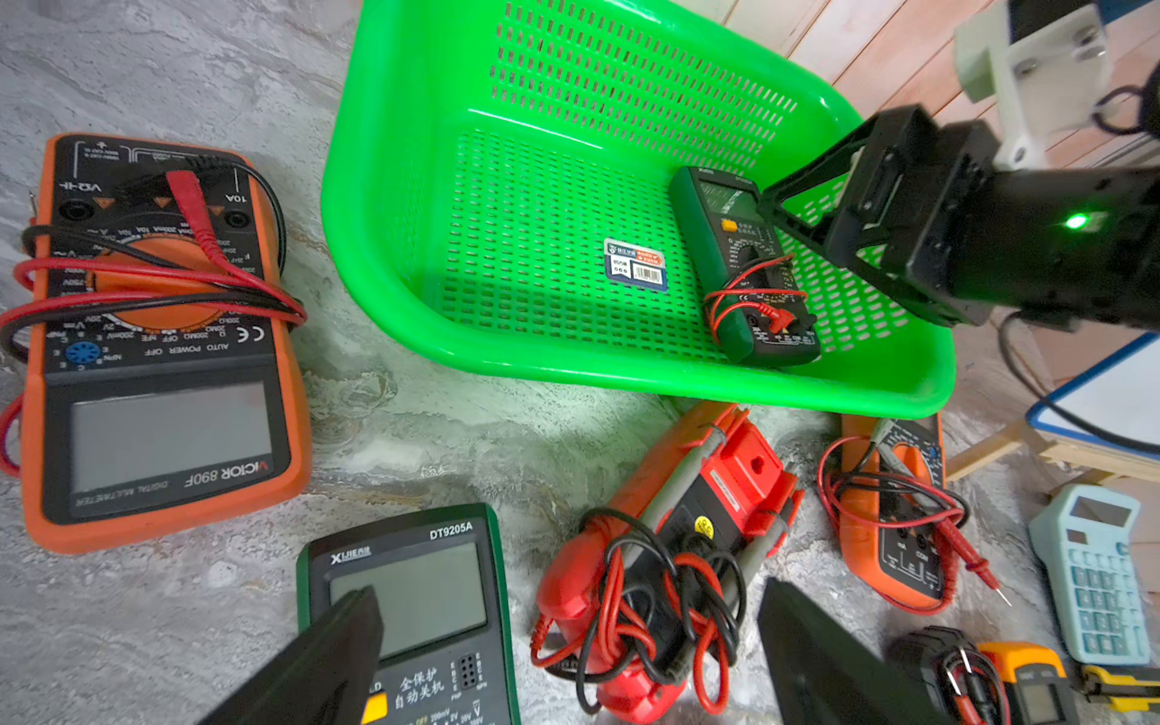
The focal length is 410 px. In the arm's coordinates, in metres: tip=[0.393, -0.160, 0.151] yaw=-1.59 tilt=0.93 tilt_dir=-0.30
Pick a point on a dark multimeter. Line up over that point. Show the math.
Dark multimeter: pixel (429, 557)
Where the gripper would land: (486, 579)
Gap right in the image ≈ -0.027 m
Gap up in the image ≈ 0.008 m
Image right, in the arm's axes = (cos(yaw), sin(yaw)) = (cos(-1.59), sin(-1.59)) = (-0.019, -1.000)
Image up, in the arm's axes = (-sin(yaw), cos(yaw)) = (1.000, -0.019)
Move = gap right · image right + gap up · image up = -0.027 · (-0.019, -1.000) + 0.008 · (1.000, -0.019) = (0.009, 0.027) m
Goal = tip + move = (0.393, -0.160) + (0.009, 0.027) = (0.402, -0.133) m
Distance to move = √(0.009² + 0.027²) = 0.028 m
Lined up before moving (within 0.02 m)? 0.028 ≥ 0.02, so no
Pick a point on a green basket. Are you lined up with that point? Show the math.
Green basket: pixel (525, 116)
Where the gripper would land: (486, 579)
Gap right in the image ≈ 0.006 m
Gap up in the image ≈ 0.302 m
Image right, in the arm's axes = (cos(yaw), sin(yaw)) = (cos(-1.59), sin(-1.59)) = (-0.019, -1.000)
Image up, in the arm's axes = (-sin(yaw), cos(yaw)) = (1.000, -0.019)
Move = gap right · image right + gap up · image up = 0.006 · (-0.019, -1.000) + 0.302 · (1.000, -0.019) = (0.302, -0.012) m
Goal = tip + move = (0.393, -0.160) + (0.302, -0.012) = (0.695, -0.172) m
Distance to move = √(0.302² + (-0.012)²) = 0.302 m
Lined up (within 0.02 m)? 0.302 ≥ 0.02, so no
